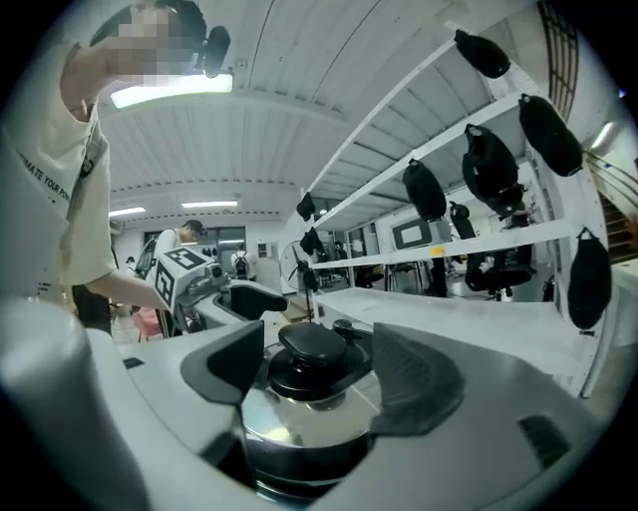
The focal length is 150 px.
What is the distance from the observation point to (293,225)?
525.1cm

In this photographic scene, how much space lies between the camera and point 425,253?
1.827ft

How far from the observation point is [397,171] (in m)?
0.634

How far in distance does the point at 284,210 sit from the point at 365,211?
13.070ft

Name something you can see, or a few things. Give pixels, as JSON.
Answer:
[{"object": "handle", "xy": [311, 349]}]

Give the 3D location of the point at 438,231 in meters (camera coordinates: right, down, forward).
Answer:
(0.632, -0.105, 0.653)

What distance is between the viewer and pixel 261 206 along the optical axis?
4.299m

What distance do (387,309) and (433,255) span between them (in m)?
0.610

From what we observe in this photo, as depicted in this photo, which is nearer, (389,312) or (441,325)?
(441,325)

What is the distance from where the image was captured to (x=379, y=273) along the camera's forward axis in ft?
8.010

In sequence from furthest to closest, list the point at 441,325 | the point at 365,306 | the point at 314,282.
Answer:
the point at 314,282 → the point at 365,306 → the point at 441,325

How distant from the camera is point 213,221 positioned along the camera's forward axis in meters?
4.180

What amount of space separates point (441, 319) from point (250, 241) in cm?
483.1

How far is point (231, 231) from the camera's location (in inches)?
177.14

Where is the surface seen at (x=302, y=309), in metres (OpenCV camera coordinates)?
(-0.280, 1.216, 3.002)

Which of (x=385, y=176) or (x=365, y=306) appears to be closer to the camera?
(x=385, y=176)

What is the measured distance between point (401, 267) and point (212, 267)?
10.994 feet

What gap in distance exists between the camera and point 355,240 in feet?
20.369
